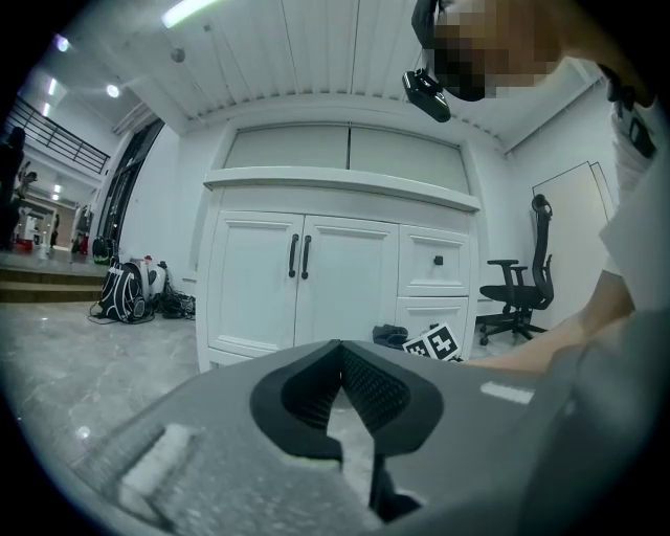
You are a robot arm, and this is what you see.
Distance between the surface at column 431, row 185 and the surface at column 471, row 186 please The distance is about 201.2 cm.
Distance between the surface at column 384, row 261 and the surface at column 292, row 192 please The distance is about 34.1 cm.
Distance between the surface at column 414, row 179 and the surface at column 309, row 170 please The distance is about 174.0 cm.
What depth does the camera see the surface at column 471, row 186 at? Around 156.2 cm.
